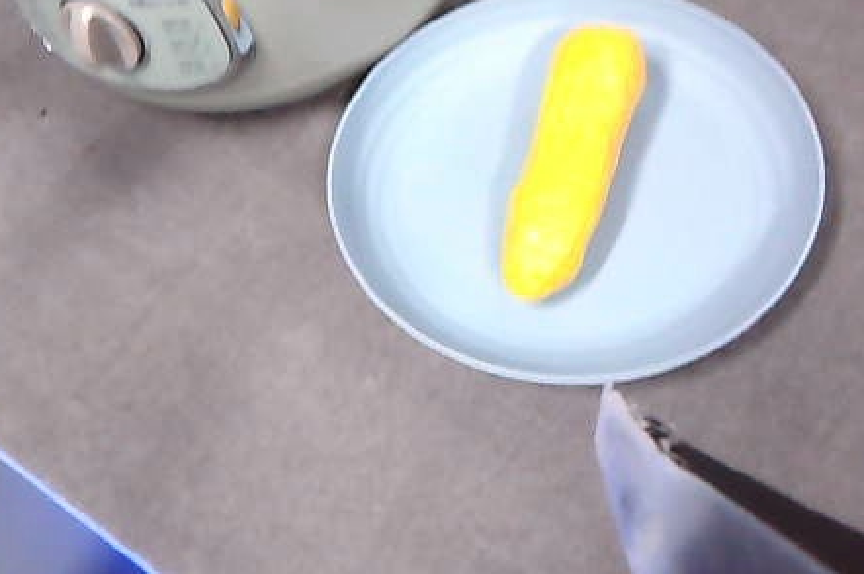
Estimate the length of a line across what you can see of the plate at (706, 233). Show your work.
True size ≈ 19.8 cm
Edges: (329, 184), (823, 184)
Size in pixels = 823 − 329 = 494 px
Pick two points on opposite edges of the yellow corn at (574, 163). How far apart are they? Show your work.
True size ≈ 3.4 cm
Edges: (530, 150), (613, 175)
Size in pixels = √((613 − 530)² + (175 − 150)²) = 87 px
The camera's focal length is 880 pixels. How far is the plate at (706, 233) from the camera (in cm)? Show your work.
Distance from the camera = focal length × true size ÷ size in pixels = 880 × 19.8 ÷ 494 = 35.3 cm
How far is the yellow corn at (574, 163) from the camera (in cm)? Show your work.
Distance from the camera = focal length × true size ÷ size in pixels = 880 × 3.4 ÷ 87 = 34.4 cm
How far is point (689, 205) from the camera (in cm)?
37.1
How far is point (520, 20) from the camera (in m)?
0.420
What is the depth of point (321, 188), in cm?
42.1
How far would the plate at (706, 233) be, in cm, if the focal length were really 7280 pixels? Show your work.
Distance from the camera = focal length × true size ÷ size in pixels = 7280 × 19.8 ÷ 494 = 291.8 cm
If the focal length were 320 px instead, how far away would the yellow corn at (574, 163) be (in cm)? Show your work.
Distance from the camera = focal length × true size ÷ size in pixels = 320 × 3.4 ÷ 87 = 12.5 cm
